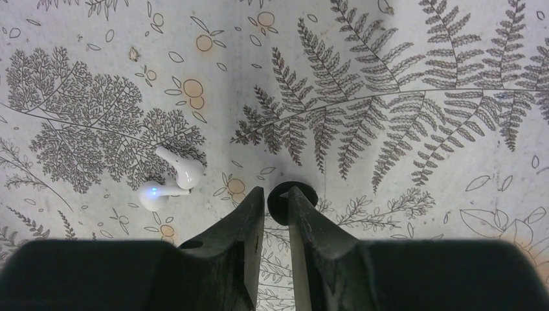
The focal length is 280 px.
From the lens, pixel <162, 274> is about 1.3 inches away.
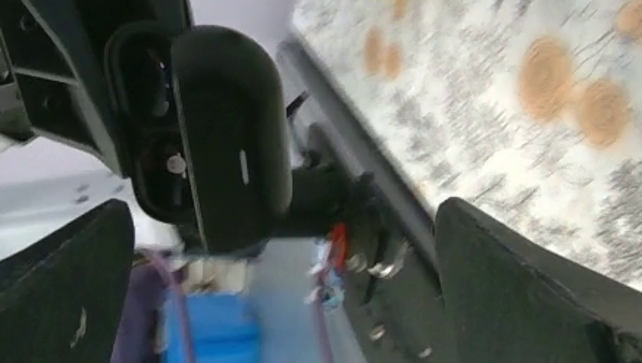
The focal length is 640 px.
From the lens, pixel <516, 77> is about 12.5 inches away.
